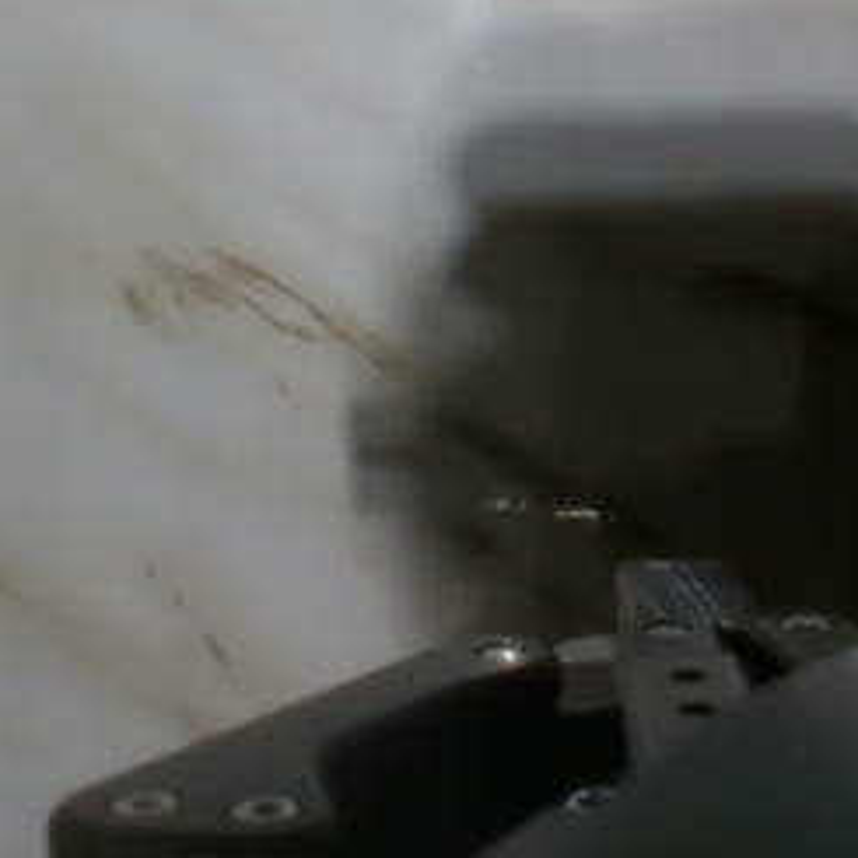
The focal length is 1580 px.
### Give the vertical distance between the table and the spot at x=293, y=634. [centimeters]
0.0

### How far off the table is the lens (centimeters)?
39.0

